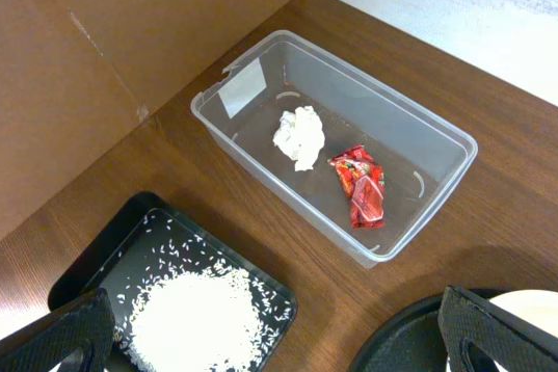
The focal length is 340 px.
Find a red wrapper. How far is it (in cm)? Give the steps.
Pixel: (360, 173)
Opposite edges: (350, 149), (377, 227)
Size in pixels = √((377 − 350)² + (227 − 149)²) = 83 px
Physical size ≈ 11.4 cm
Distance = focal length × physical size ÷ size in pixels = 340 × 11.4 ÷ 83 = 46.7 cm
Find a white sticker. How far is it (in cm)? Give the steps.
Pixel: (247, 84)
Opposite edges: (223, 105), (262, 71)
Size in pixels = √((262 − 223)² + (105 − 71)²) = 52 px
Physical size ≈ 8.0 cm
Distance = focal length × physical size ÷ size in pixels = 340 × 8.0 ÷ 52 = 52.3 cm
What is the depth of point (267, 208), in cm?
47.5
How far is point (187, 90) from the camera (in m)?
0.585
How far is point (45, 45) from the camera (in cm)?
38.3
